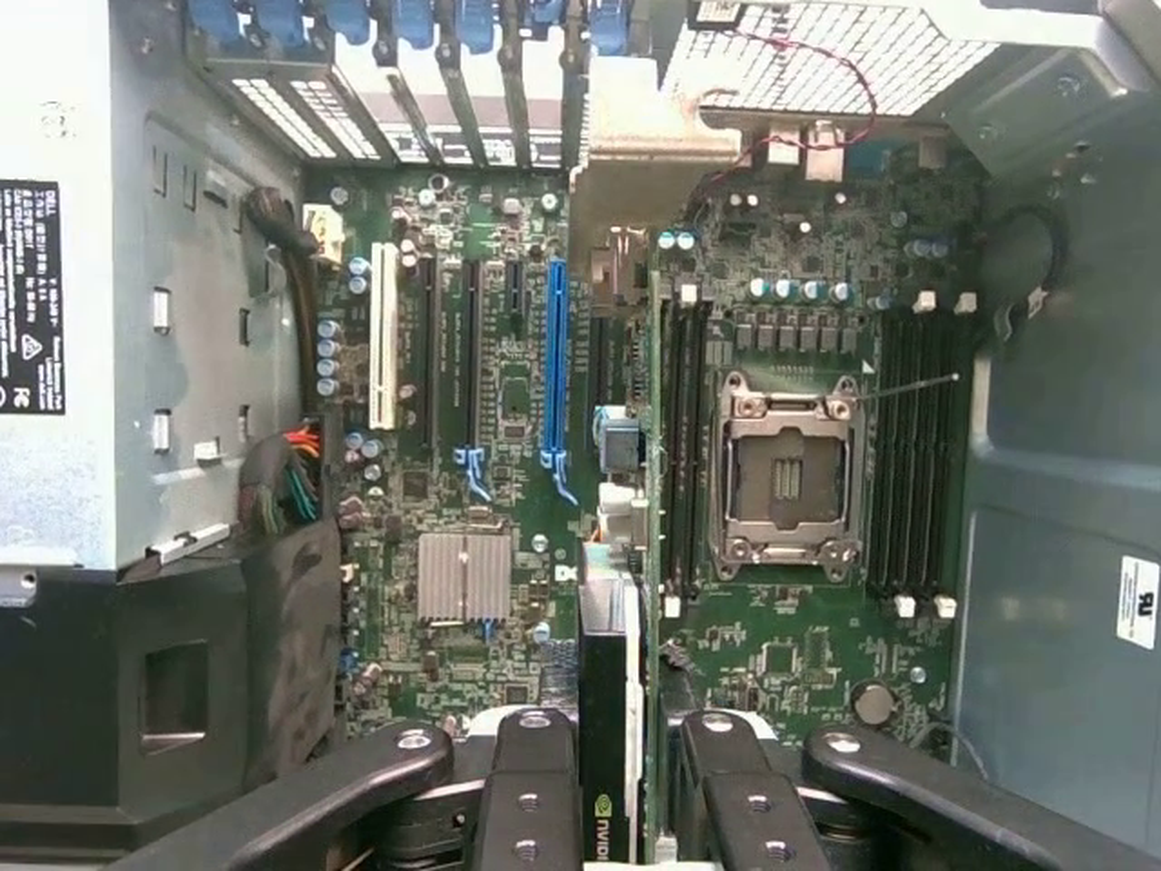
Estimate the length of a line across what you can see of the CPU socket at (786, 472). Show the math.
Real size ≈ 8.3 cm
Opposite edges: (784, 563), (789, 394)
Apparent size = √((789 − 784)² + (563 − 394)²) = 169 px
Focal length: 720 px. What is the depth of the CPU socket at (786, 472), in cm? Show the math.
Depth = focal length × real size ÷ apparent size = 720 × 8.3 ÷ 169 = 35.4 cm
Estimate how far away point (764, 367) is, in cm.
34.9
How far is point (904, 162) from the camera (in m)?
0.341
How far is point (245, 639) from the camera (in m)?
0.235
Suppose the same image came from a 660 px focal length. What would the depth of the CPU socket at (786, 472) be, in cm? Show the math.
Depth = focal length × real size ÷ apparent size = 660 × 8.3 ÷ 169 = 32.4 cm
